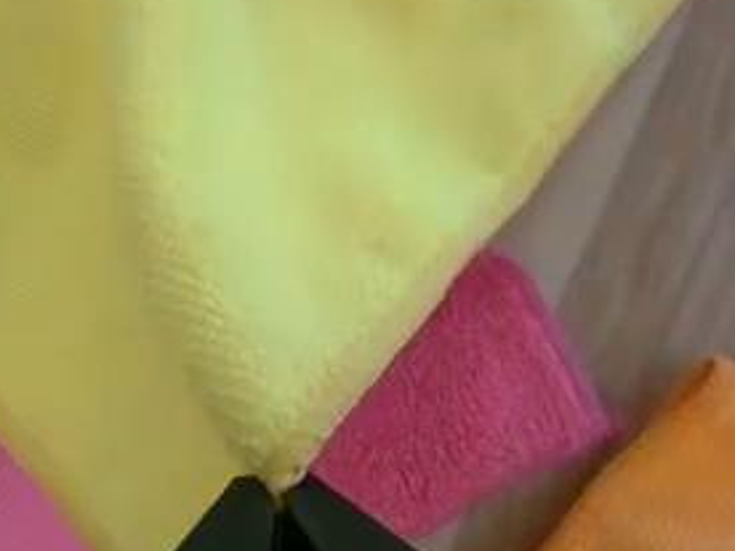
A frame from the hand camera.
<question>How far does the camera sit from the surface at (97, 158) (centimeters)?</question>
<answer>19.7cm</answer>
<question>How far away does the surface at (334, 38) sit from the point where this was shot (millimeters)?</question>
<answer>211mm</answer>
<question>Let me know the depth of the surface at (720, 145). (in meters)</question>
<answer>0.243m</answer>
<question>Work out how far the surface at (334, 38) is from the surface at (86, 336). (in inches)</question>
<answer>3.6in</answer>
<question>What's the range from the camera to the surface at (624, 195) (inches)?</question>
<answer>9.3in</answer>
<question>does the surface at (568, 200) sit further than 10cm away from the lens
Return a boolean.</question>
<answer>True</answer>
